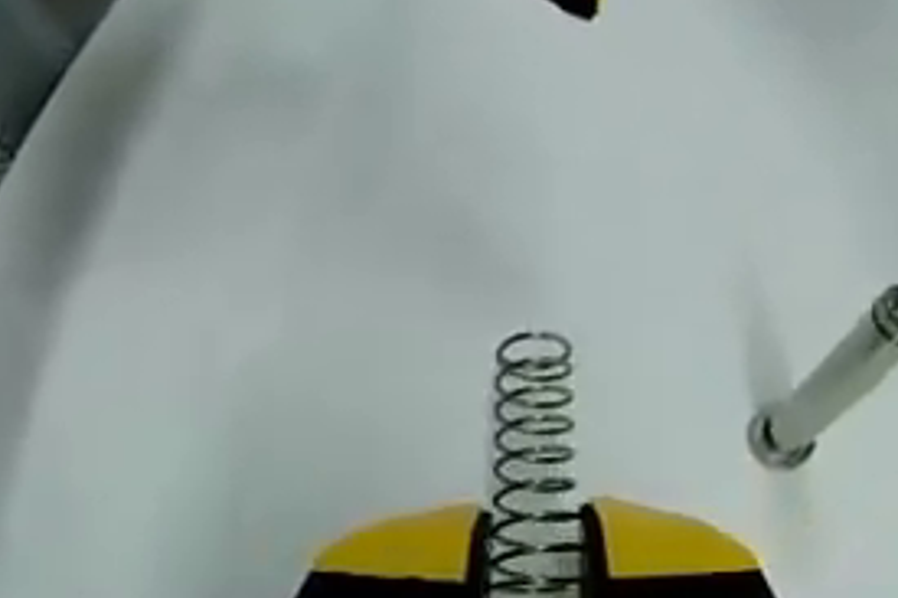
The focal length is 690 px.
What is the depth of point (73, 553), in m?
0.112
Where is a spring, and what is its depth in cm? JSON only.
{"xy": [530, 419], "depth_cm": 14.9}
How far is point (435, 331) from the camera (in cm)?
16.1
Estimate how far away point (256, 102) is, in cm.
20.9
